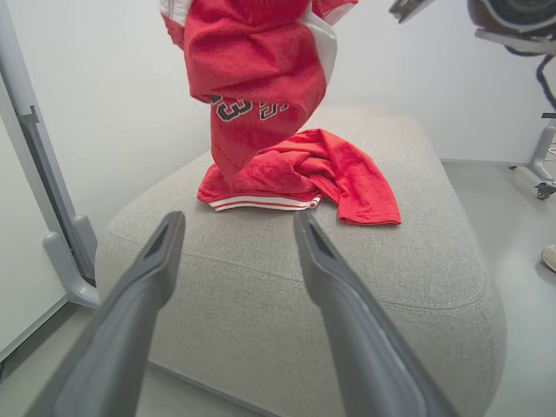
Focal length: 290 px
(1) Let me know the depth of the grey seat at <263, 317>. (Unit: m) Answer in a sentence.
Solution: It's about 0.320 m away.
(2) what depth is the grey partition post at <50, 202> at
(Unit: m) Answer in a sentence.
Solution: It's about 0.559 m away.
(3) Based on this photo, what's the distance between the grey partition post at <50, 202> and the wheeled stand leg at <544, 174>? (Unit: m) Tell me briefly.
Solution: Roughly 1.679 m.
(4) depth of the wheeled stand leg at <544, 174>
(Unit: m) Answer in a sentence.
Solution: Its depth is about 1.187 m.
